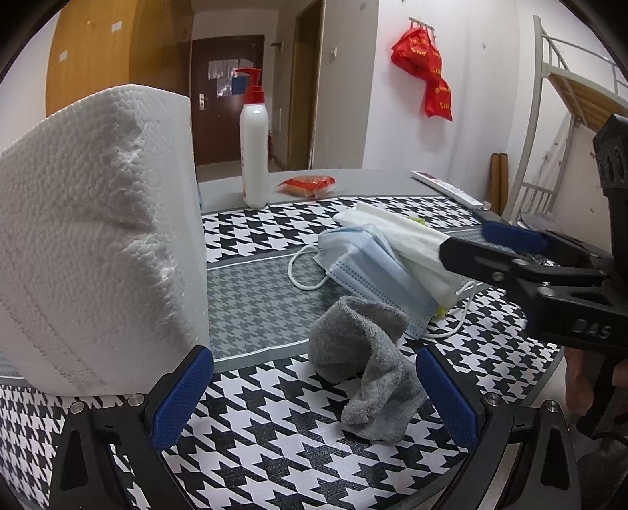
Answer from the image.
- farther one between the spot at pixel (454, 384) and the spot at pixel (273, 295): The spot at pixel (273, 295).
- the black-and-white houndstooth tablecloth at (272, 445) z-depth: 4.2 inches.
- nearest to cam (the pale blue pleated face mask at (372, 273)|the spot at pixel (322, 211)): The pale blue pleated face mask at (372, 273).
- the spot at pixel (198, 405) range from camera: 4.7 inches.
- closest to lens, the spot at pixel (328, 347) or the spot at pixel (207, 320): The spot at pixel (328, 347).
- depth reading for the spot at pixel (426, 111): 48.2 inches.
